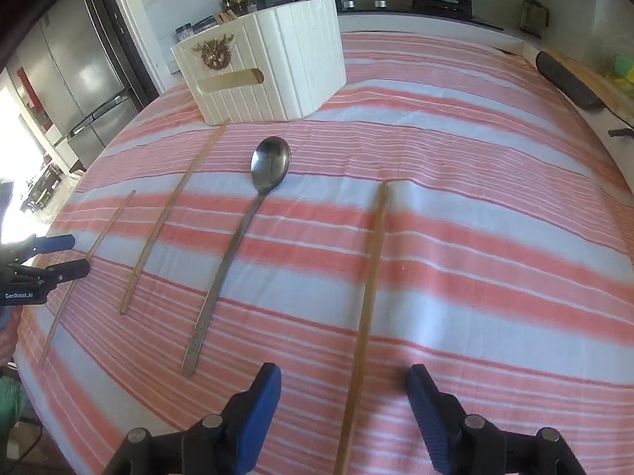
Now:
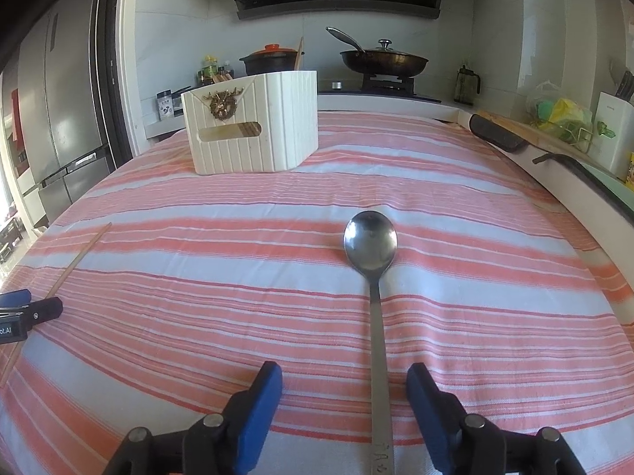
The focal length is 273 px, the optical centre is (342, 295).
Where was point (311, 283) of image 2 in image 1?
[297, 303]
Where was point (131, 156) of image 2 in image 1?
[155, 96]
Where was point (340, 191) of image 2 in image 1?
[358, 153]
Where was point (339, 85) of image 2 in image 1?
[383, 3]
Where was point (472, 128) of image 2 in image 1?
[539, 66]
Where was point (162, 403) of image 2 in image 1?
[162, 420]
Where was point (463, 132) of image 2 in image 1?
[528, 68]
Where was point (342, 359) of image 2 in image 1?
[311, 408]
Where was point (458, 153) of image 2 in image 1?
[519, 98]
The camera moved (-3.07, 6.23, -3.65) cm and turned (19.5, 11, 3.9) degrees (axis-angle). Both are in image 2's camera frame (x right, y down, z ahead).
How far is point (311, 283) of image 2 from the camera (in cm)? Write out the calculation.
Match in image 1: (297, 303)
Lens distortion: small
With the camera's turn undone = (297, 303) rotated by (-19.5, -11, -3.9) degrees = (239, 410)
Disparity in y = 410 - 283 = 127 px
Pixels from centre = 410 - 295 = 115 px
Depth = (focal length · move down - pixels from centre · move ahead) / disparity = (273 · 6.23 - 115 · (-3.65)) / 127 = (1700.79 - (-419.75)) / 127 = 2120.54 / 127 = 16.7 cm
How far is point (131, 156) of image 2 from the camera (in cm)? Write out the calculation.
Match in image 1: (155, 96)
Lens distortion: too large to triangulate
Estimated depth ≈ 64.5 cm
